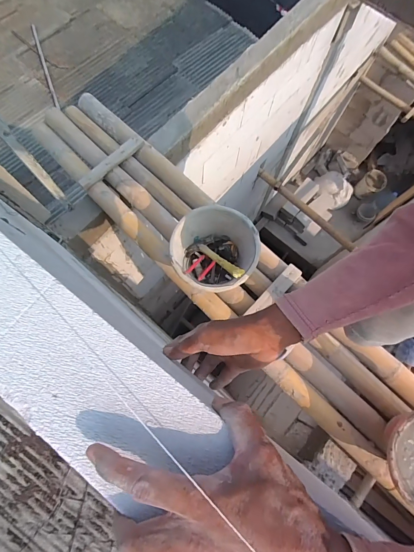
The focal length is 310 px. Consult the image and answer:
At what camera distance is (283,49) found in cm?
135.8

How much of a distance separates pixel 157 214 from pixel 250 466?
0.950m

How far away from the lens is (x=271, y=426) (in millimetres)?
1464

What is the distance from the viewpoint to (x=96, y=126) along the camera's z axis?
115.4cm

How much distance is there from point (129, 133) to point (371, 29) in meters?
2.052

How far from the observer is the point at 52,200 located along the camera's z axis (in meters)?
1.076

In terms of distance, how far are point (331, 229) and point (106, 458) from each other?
2.509m

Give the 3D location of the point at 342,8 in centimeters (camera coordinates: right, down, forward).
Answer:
(62.9, -124.5, 143.1)

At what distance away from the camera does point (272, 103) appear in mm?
1652

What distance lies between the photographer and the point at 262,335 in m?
0.345

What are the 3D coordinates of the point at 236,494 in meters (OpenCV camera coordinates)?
(0.020, 0.147, 0.206)

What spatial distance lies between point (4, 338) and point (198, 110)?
45.84 inches

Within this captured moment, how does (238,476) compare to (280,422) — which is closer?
(238,476)

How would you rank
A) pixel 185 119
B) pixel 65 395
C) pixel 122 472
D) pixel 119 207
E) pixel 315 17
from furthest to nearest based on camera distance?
pixel 315 17, pixel 185 119, pixel 119 207, pixel 65 395, pixel 122 472

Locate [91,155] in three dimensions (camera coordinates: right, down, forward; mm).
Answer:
(-425, -444, 1136)

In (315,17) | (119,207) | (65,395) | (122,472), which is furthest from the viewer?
(315,17)

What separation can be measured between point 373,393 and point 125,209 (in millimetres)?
958

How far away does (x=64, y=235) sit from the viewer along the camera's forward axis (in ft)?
3.535

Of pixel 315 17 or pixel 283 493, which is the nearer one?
pixel 283 493

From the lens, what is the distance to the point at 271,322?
0.342 meters

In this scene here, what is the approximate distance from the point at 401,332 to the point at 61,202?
1.073 meters

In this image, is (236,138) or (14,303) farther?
(236,138)

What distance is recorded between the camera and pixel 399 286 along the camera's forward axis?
31.1 centimetres
